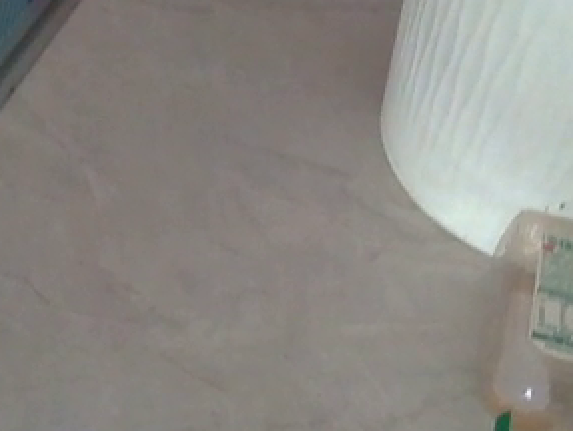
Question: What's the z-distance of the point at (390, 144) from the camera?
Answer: roughly 50.9 centimeters

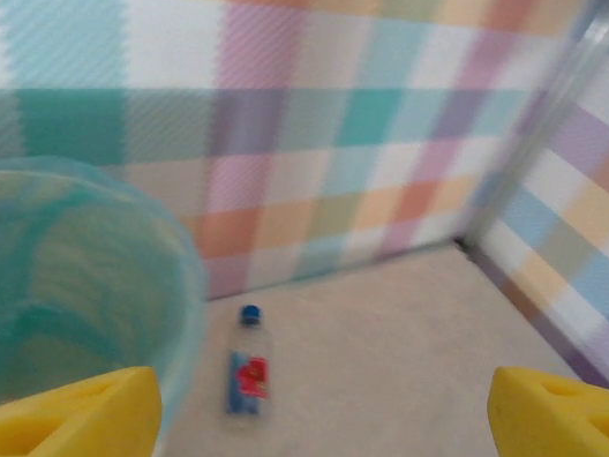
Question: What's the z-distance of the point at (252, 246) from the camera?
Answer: roughly 67.2 centimeters

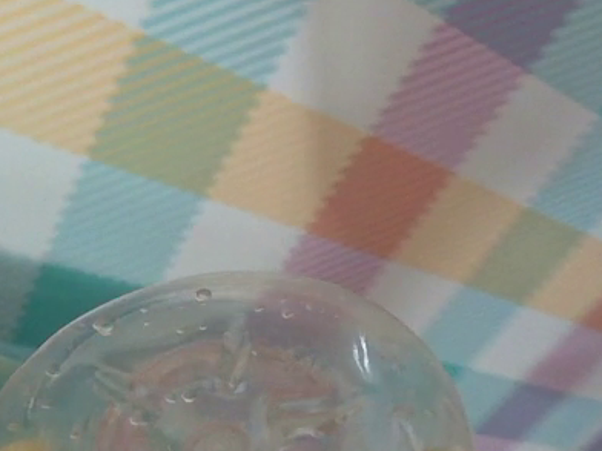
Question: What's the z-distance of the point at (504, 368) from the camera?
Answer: roughly 66.0 centimeters

